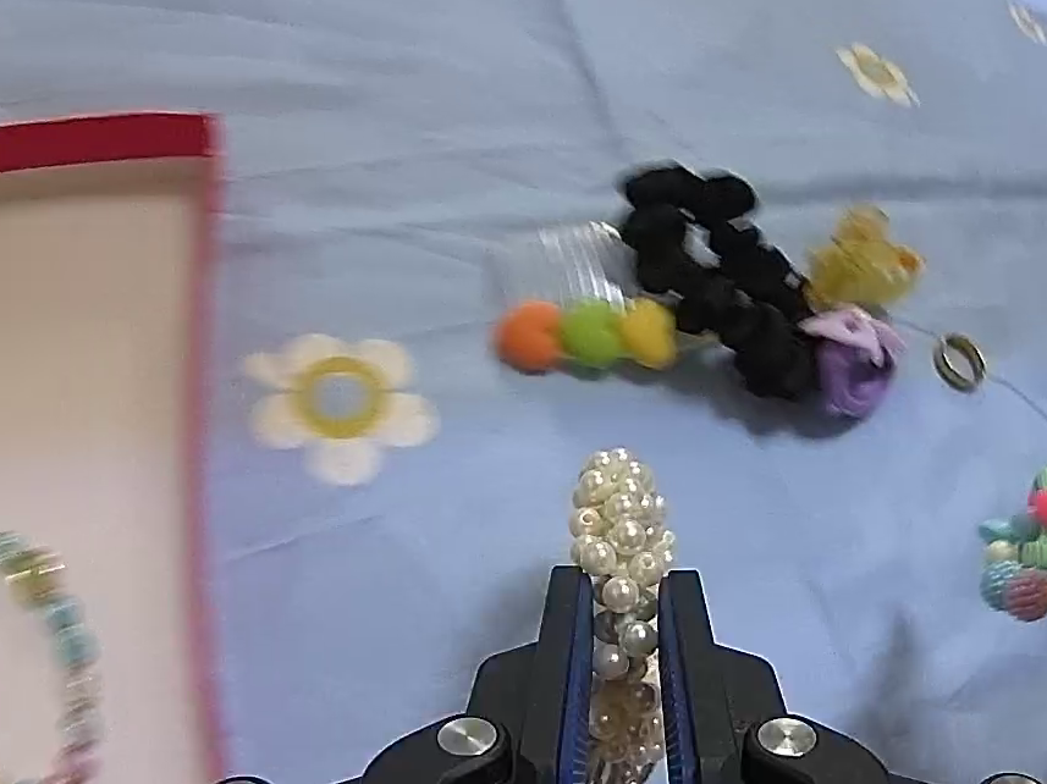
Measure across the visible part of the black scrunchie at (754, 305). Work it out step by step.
True size ~ 8.3 cm
Edge pixels: (654, 166), (789, 400)
Apparent size = sqrt((789 - 654)**2 + (400 - 166)**2) = 270 px
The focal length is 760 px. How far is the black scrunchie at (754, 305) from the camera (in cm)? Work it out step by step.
Depth = focal length * true size / apparent size = 760 * 8.3 / 270 = 23.4 cm
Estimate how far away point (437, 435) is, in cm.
19.5
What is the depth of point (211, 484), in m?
0.167
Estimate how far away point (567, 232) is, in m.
0.244
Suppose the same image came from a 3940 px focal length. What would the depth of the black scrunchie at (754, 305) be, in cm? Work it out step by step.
Depth = focal length * true size / apparent size = 3940 * 8.3 / 270 = 121.1 cm
